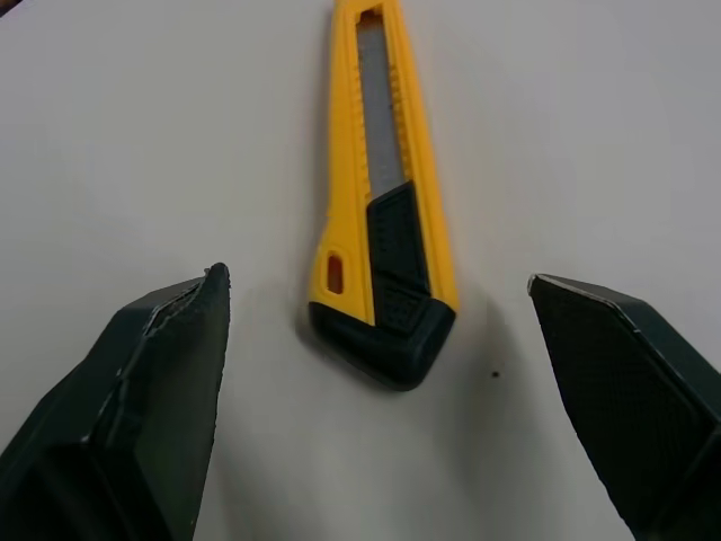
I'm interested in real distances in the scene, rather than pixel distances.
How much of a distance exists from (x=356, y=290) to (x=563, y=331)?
4.4 centimetres

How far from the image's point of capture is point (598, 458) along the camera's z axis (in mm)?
74

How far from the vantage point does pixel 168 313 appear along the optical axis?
0.221 feet

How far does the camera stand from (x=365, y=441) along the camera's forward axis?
9.5 centimetres

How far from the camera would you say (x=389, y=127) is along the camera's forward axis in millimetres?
123

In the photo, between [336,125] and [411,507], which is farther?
[336,125]

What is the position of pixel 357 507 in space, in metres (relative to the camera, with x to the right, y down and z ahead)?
(-0.001, 0.048, 0.089)

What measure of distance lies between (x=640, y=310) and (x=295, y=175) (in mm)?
95

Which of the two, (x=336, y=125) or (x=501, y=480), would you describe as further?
(x=336, y=125)

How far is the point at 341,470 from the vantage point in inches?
3.66

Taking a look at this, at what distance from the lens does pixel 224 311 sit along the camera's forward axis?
8.9 cm

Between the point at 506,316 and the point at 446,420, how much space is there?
2.9 centimetres

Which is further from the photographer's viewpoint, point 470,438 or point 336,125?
point 336,125

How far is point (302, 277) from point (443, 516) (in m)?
0.063

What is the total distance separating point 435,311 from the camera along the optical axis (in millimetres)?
96

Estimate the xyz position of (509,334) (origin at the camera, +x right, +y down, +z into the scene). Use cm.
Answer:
(3.5, 1.5, 10.3)

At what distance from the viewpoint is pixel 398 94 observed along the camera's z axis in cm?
12.7

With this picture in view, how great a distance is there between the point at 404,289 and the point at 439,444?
34 millimetres

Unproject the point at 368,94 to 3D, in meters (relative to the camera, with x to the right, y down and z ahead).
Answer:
(0.002, -0.052, 0.130)

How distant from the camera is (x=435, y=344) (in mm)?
95
